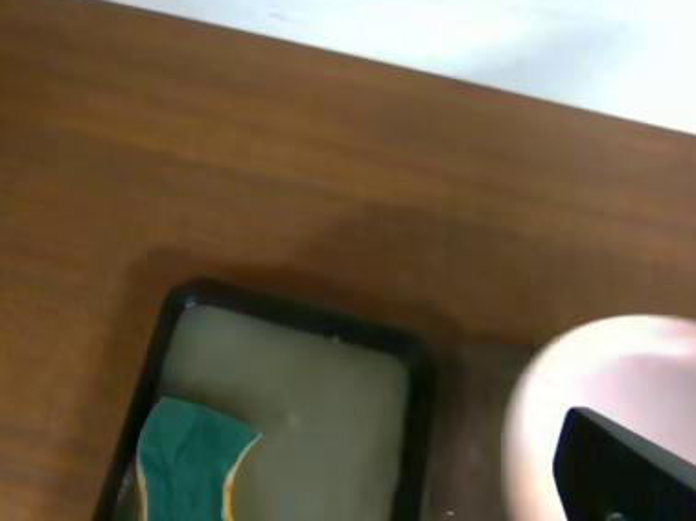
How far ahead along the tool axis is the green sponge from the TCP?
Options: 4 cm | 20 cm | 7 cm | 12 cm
20 cm
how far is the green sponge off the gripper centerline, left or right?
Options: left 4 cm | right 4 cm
left 4 cm
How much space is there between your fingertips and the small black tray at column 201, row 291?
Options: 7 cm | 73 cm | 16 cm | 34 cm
34 cm
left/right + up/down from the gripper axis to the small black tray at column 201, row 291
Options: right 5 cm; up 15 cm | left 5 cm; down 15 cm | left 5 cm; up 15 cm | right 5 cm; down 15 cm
left 5 cm; down 15 cm
